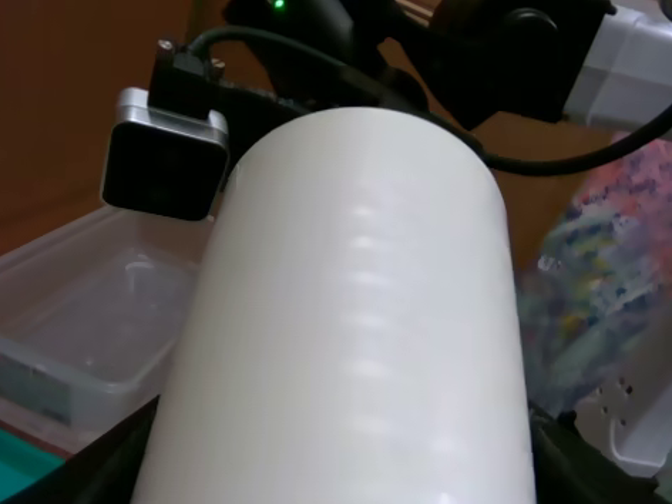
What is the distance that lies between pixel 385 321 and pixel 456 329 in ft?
0.041

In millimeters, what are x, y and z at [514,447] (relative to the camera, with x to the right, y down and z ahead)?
(27, 30, 69)

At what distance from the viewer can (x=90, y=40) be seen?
645mm

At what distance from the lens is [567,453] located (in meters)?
0.069

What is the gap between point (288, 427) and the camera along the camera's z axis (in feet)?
0.198

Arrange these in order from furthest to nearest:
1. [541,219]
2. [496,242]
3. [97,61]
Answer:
[541,219], [97,61], [496,242]

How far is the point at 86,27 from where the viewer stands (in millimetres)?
628

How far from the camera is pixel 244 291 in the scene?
76 mm

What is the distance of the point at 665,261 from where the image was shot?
883 millimetres

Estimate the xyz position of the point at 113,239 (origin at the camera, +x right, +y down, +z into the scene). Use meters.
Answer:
(-0.288, -0.016, 0.599)

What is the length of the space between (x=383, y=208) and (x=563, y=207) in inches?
36.34

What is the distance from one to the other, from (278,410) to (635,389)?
40.1 centimetres

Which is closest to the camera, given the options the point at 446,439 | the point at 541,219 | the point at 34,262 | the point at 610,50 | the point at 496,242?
the point at 446,439

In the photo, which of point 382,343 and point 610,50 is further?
point 610,50

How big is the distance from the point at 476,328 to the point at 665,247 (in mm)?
1004

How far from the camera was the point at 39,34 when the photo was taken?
56.3 centimetres

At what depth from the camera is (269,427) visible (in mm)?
61

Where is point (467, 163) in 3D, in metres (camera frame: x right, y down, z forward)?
(0.029, -0.020, 0.102)

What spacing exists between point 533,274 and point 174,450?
0.996m

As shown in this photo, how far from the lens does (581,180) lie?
2.842 ft

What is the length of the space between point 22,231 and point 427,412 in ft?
2.408

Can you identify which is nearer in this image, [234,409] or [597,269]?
[234,409]

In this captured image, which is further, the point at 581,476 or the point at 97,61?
the point at 97,61
